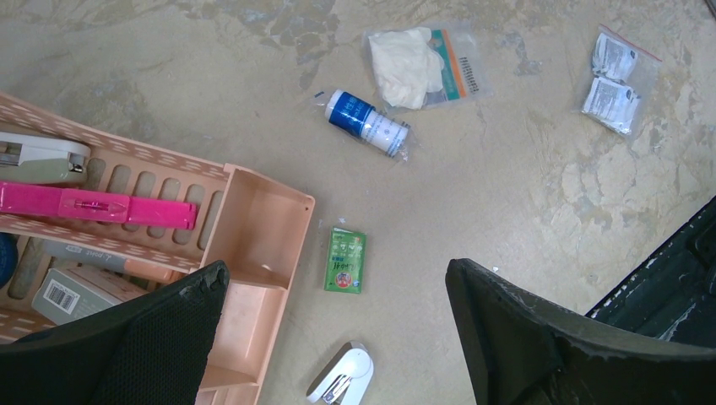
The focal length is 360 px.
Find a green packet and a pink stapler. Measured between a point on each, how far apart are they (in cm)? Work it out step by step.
Green packet: at (346, 249), depth ≈ 33.9 cm
Pink stapler: at (25, 198), depth ≈ 29.5 cm
Offset in the image plane ≈ 26.6 cm
Depth offset = 33.9 − 29.5 = 4.4 cm
Total distance = √(offset in the image plane² + depth offset²) = √(26.6² + 4.4²) = 27.0 cm
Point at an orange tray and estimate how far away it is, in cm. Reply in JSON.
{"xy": [254, 213], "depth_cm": 34.7}
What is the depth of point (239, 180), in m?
0.28
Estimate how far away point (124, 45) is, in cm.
35.9
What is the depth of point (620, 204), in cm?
39.7
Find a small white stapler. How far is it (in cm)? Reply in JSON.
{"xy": [339, 387], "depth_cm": 31.7}
